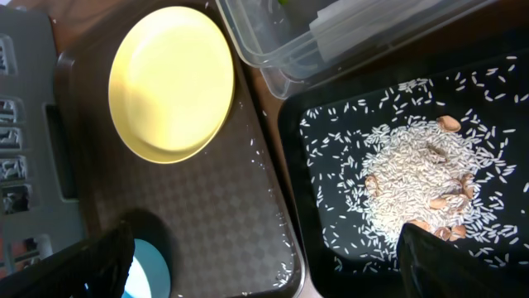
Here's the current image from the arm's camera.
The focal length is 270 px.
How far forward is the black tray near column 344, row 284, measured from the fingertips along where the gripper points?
4.1 in
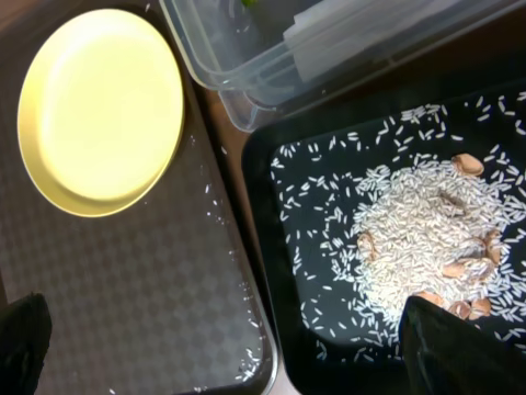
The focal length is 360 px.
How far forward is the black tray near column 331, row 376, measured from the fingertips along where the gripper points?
4.1 in
